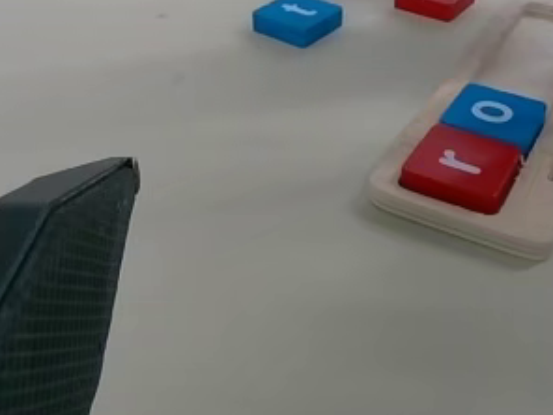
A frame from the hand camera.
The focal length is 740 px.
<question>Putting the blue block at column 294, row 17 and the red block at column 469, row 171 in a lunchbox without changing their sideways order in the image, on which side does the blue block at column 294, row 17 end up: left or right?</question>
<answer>left</answer>
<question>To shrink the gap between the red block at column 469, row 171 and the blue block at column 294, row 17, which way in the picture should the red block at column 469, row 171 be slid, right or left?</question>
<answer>left</answer>
